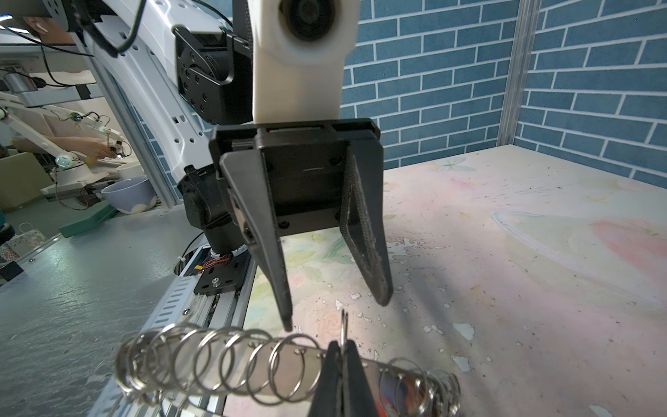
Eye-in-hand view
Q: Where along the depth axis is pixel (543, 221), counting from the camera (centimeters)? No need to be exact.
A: 38 cm
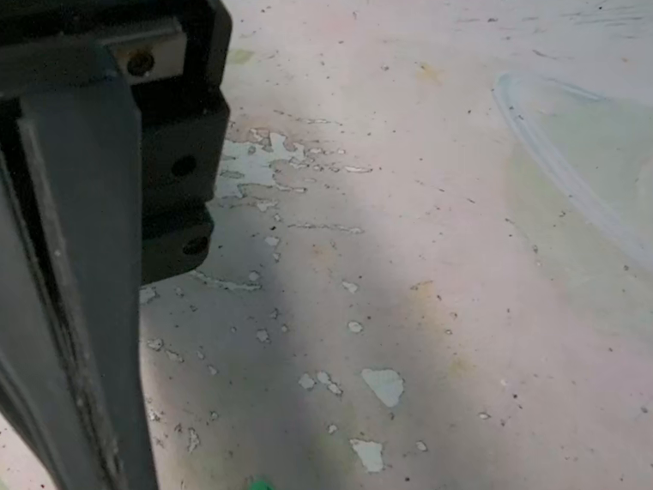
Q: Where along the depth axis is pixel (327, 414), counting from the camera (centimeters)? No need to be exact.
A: 27 cm
